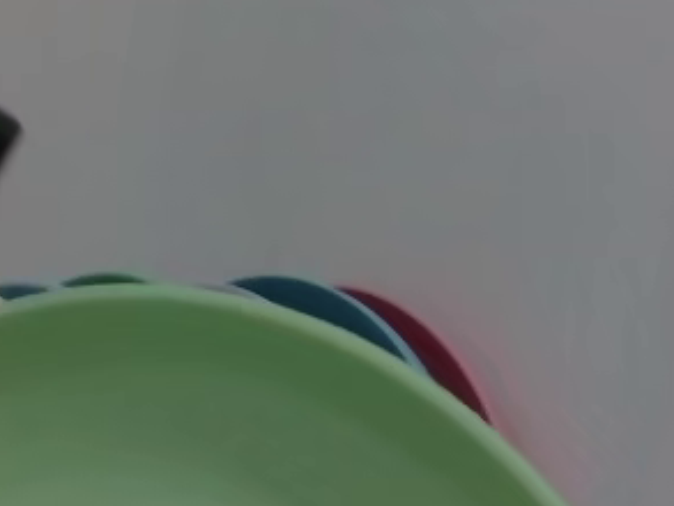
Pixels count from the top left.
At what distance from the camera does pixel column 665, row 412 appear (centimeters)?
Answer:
45.4 cm
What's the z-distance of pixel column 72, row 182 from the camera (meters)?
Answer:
0.576 m
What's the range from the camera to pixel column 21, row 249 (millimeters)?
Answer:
586 mm
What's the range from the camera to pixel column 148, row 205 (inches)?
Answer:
22.1 in
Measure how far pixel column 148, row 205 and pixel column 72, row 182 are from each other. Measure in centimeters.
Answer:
3.8 cm
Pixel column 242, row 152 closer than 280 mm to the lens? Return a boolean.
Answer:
false
